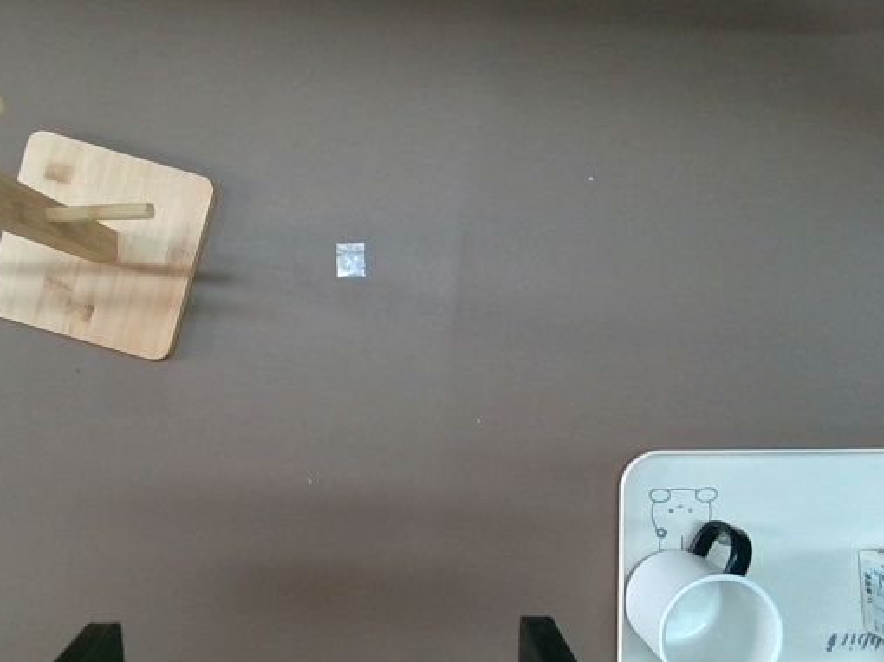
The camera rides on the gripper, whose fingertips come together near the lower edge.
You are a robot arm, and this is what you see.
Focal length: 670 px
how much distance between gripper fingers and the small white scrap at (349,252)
0.442 m from the fingertips.
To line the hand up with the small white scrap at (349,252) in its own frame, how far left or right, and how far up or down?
The gripper should go 0.006 m left and 0.136 m up.
